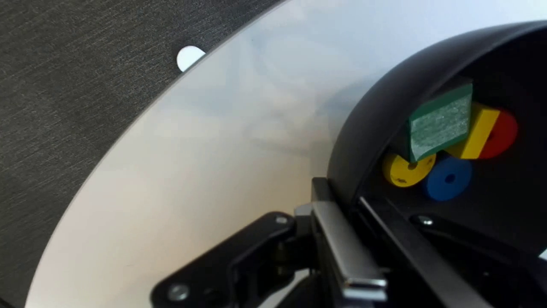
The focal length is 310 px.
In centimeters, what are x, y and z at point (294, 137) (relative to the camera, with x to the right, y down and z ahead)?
(1.4, -1.3, 22.1)

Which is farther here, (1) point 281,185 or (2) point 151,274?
(2) point 151,274

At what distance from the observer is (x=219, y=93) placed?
193 mm

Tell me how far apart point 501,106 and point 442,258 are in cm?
13.3

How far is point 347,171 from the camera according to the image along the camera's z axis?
4.82 inches

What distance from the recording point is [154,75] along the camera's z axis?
0.85 metres

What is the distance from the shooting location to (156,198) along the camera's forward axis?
222 mm

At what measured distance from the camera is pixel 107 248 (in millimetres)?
237

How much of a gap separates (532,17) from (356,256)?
0.22 m

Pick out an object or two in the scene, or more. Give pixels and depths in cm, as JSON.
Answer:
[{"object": "green block", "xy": [442, 122], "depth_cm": 15.4}, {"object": "red disc", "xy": [503, 134], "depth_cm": 18.0}, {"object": "yellow disc", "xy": [402, 172], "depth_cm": 18.2}, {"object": "blue disc", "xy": [447, 185], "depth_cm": 19.8}, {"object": "yellow block", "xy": [475, 133], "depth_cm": 16.7}]

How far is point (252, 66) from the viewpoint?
0.617ft

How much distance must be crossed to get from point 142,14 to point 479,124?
0.82 meters

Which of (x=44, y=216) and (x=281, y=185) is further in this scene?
(x=44, y=216)

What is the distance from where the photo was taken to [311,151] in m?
0.23

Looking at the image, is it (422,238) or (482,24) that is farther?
(482,24)

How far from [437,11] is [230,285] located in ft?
0.64

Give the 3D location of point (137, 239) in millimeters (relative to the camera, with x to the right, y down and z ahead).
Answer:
(-104, 63, 238)

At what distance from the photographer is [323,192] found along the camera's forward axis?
14.6 cm
